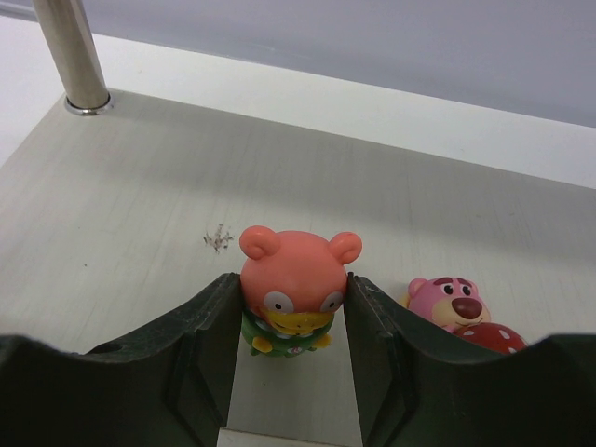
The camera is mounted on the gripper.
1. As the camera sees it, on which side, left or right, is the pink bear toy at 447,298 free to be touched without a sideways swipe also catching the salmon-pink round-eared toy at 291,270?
right
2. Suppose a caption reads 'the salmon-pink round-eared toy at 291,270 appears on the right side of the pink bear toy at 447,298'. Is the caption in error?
yes
